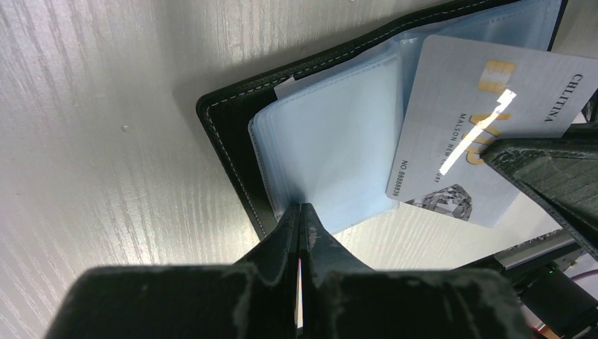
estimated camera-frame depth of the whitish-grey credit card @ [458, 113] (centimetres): 12
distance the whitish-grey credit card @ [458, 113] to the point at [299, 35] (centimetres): 7
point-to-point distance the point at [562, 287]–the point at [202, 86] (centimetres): 47
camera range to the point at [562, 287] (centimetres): 37
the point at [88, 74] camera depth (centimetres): 9
